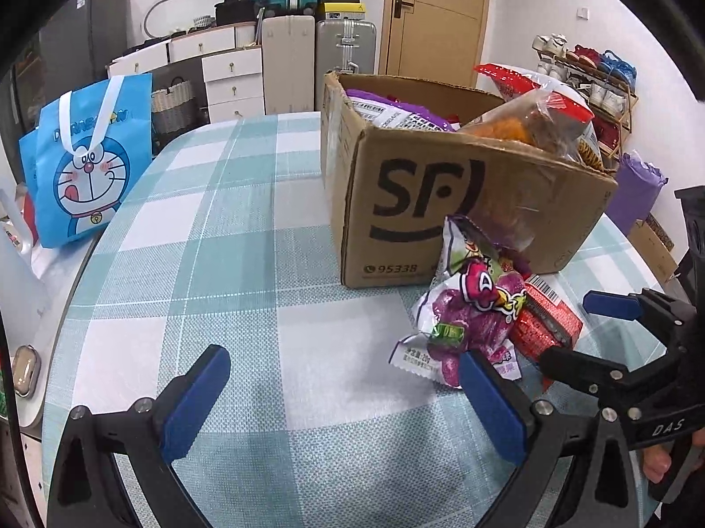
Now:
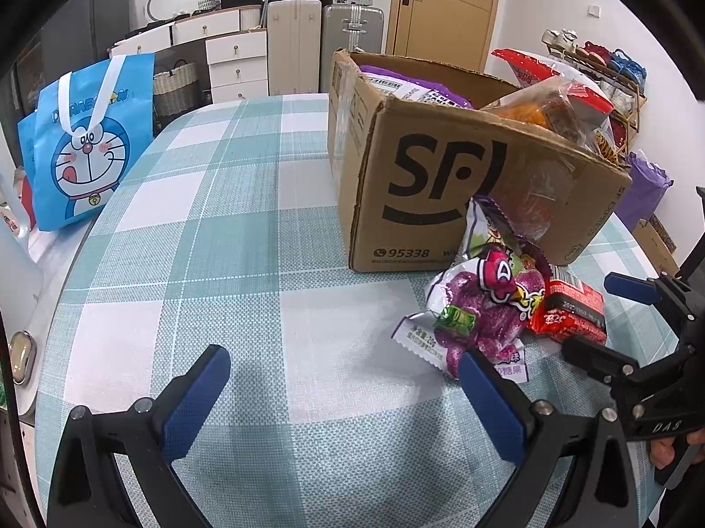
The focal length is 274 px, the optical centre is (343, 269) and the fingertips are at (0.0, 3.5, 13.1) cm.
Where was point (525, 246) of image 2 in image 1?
[502, 250]
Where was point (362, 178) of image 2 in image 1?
[348, 201]
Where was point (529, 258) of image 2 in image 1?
[507, 261]
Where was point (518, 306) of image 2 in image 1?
[503, 310]
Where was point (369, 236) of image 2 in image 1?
[358, 254]
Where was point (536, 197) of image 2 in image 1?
[519, 210]
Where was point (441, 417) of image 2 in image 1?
[431, 423]
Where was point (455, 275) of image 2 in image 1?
[440, 293]
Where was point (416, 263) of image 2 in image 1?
[405, 277]
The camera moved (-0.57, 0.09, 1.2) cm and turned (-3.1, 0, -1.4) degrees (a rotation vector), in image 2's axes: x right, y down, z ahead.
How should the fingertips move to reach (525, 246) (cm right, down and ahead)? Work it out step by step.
Match in image 1: (502, 250)
Lens distortion: too large to triangulate
Depth by eye ≈ 15.7 cm
Right of the camera ≈ 12.4 cm
Down from the camera ≈ -1.6 cm
From the fingertips = (right, down, depth) - fingertips = (12.4, -1.6, 15.7) - (0.0, 3.5, 13.1) = (12.4, -5.1, 2.6) cm
Would closing now pinch that exact spot? no
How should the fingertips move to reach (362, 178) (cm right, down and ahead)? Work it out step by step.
Match in image 1: (348, 201)
Lens distortion: too large to triangulate
Depth by eye ≈ 14.0 cm
Right of the camera ≈ 1.0 cm
Down from the camera ≈ -4.8 cm
From the fingertips = (right, down, depth) - fingertips = (1.0, -4.8, 14.0) - (0.0, 3.5, 13.1) = (1.0, -8.3, 0.9) cm
Would closing now pinch that exact spot? no
